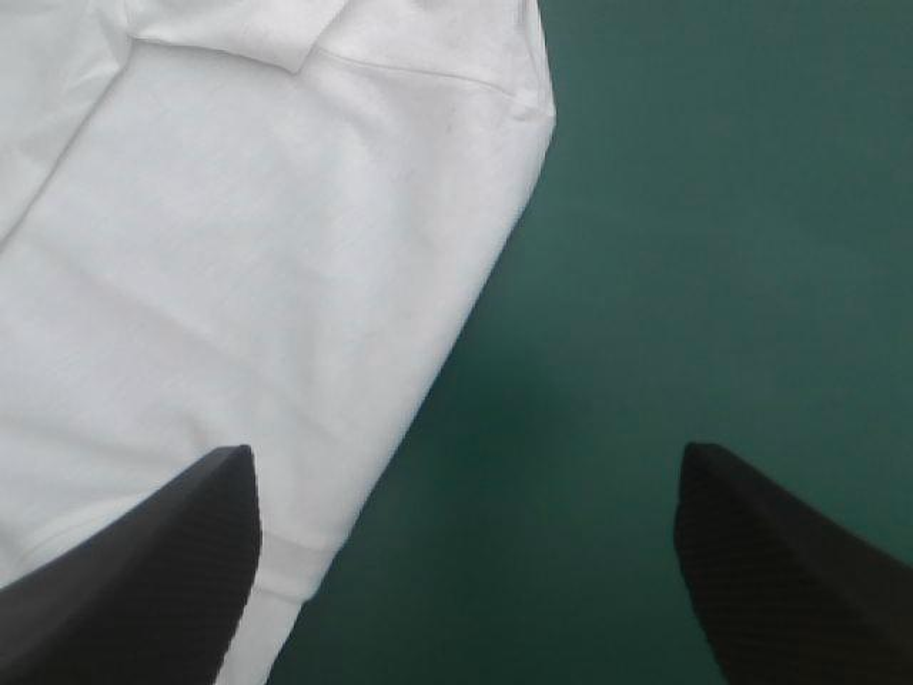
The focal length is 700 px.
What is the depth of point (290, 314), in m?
0.26
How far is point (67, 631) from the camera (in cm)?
6.8
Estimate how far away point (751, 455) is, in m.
0.26
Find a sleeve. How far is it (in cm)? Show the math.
Pixel: (274, 32)
Endpoints: (133, 36), (318, 36)
Span in pixels = 318 - 133 = 185 px
Real span: about 7.0 cm
Distance = focal length * real span / span in pixels = 700 * 7.0 / 185 = 26.5 cm
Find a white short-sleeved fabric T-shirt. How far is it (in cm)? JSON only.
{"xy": [264, 199], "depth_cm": 26.7}
